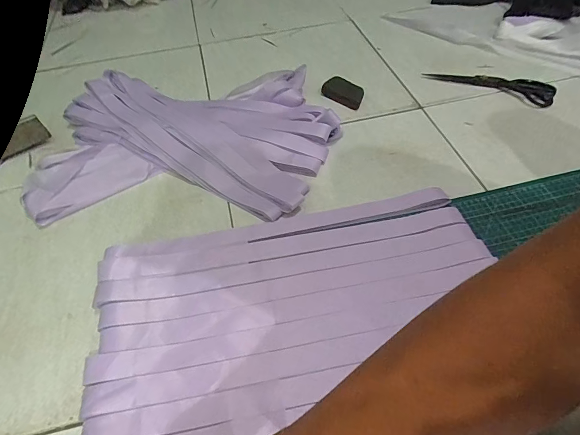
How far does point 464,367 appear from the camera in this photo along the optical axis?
18.9 cm

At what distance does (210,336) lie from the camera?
40.9cm

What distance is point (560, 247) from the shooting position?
19.2 centimetres

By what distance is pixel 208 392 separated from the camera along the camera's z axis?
0.38 metres

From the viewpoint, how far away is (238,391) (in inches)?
14.75

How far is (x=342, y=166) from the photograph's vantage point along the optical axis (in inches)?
23.08

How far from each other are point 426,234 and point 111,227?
0.46 m

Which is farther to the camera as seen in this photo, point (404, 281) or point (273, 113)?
point (273, 113)

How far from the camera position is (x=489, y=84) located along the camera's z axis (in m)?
0.70

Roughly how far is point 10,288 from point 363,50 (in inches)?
32.24

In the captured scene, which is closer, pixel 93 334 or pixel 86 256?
pixel 93 334

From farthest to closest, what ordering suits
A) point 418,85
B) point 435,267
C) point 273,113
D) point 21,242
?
point 418,85 > point 273,113 > point 21,242 > point 435,267

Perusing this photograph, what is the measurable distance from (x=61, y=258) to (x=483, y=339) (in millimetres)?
526

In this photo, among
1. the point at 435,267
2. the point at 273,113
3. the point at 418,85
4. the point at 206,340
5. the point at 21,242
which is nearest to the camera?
the point at 206,340

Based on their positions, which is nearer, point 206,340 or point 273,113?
point 206,340

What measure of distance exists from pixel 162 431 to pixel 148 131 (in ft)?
1.51

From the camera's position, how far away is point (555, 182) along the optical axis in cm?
54.0

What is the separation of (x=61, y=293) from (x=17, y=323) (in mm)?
57

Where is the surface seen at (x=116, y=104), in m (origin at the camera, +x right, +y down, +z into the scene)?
(-0.325, -0.211, 0.649)

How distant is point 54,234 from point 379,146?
1.761ft

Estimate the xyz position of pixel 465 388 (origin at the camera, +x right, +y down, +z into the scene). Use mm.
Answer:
(95, 92, 187)

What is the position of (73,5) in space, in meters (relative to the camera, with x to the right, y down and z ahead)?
(-0.592, -0.579, 0.947)

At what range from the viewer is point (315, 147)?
579 mm
